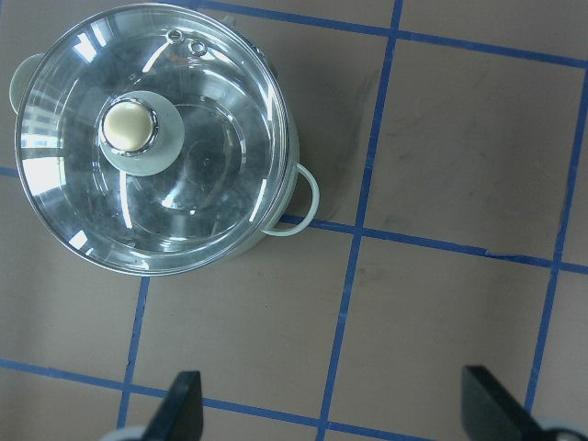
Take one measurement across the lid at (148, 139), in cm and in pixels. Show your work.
Real size ≈ 24.5 cm
Edges: (22, 184), (282, 93)
Size in the image = sqrt((282 - 22)^2 + (184 - 93)^2) = 275 px
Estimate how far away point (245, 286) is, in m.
0.512
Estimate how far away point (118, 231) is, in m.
0.415
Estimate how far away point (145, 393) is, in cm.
51.9
